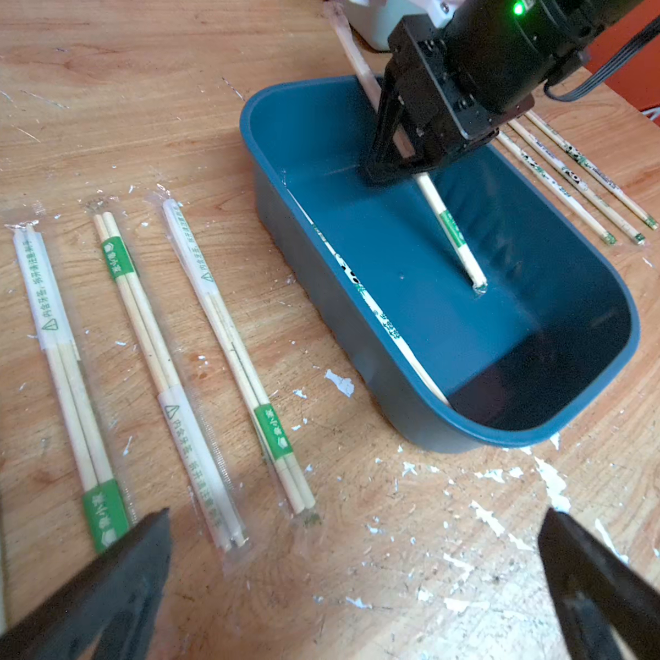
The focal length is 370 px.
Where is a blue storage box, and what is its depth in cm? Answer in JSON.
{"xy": [523, 349], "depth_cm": 25.8}
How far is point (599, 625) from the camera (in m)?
0.070
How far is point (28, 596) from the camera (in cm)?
14.1
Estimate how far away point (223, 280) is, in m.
0.231
